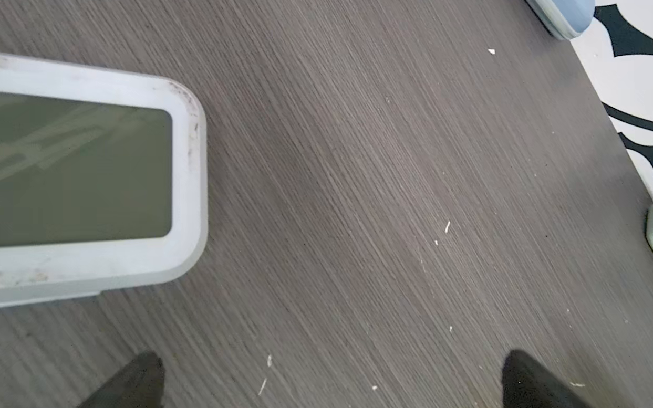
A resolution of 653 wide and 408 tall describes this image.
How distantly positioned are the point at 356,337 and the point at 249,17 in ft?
0.641

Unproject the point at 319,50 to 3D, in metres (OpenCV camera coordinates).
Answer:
(-0.006, -0.101, 0.241)

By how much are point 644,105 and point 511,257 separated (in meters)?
0.373

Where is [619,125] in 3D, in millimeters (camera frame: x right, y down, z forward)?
(424, -108, 515)

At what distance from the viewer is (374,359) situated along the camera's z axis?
0.216 meters

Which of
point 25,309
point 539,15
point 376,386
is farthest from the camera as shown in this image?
point 539,15

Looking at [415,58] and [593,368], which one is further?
[593,368]

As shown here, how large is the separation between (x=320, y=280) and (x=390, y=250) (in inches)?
2.25

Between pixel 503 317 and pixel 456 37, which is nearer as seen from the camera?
pixel 503 317

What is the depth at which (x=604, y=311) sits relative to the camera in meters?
0.370

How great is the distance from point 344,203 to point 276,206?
0.048 m

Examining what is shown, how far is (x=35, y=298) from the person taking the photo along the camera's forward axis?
0.110 m

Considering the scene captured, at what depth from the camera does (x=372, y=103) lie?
0.842ft

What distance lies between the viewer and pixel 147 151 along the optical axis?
127 millimetres

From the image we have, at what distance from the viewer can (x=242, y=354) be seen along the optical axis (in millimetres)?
176

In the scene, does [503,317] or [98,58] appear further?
[503,317]

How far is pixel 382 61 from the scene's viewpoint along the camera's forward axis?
10.70 inches

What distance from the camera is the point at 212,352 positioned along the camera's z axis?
16.8cm

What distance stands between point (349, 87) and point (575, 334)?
295 millimetres

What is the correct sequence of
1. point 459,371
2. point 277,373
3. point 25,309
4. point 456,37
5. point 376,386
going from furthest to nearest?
point 456,37
point 459,371
point 376,386
point 277,373
point 25,309

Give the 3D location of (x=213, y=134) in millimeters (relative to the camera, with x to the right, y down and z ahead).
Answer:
(-62, -36, 189)

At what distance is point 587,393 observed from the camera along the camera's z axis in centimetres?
32.5

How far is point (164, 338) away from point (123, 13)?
0.504ft
